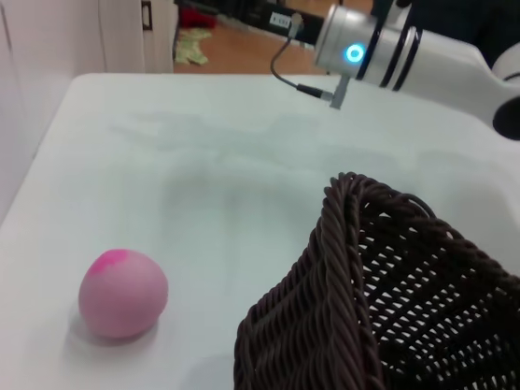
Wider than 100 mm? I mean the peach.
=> Nope
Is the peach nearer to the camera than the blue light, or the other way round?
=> It's the peach.
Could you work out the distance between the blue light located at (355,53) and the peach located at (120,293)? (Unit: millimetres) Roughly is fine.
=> My estimate is 275 mm.
